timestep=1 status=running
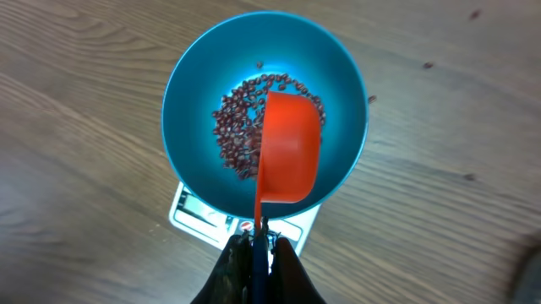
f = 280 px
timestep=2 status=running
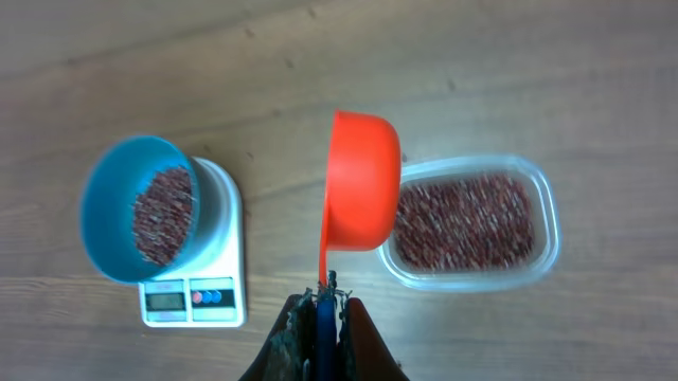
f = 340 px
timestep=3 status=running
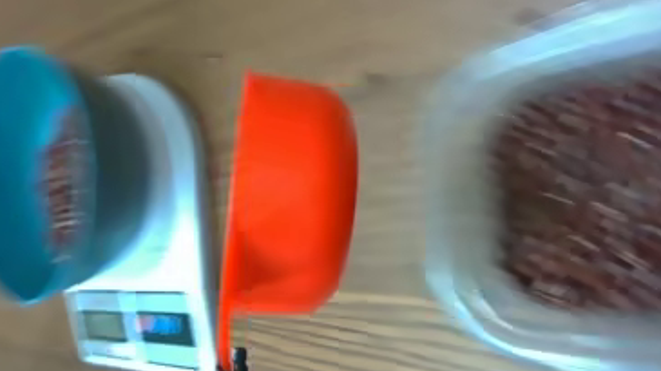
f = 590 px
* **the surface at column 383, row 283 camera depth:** 33 cm
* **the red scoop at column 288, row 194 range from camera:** 13 cm
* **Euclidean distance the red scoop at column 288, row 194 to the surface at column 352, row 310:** 22 cm
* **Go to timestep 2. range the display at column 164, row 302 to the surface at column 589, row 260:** 50 cm
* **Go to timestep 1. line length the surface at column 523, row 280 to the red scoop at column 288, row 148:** 29 cm
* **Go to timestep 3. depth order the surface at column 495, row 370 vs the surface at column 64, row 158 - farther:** the surface at column 64, row 158
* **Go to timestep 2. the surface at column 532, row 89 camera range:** 38 cm
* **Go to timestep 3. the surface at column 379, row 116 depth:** 33 cm
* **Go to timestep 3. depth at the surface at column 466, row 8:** 30 cm
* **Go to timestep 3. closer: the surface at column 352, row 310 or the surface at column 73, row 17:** the surface at column 352, row 310
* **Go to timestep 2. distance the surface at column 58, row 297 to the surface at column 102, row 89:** 34 cm
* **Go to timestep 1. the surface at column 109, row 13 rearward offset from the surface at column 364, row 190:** 7 cm
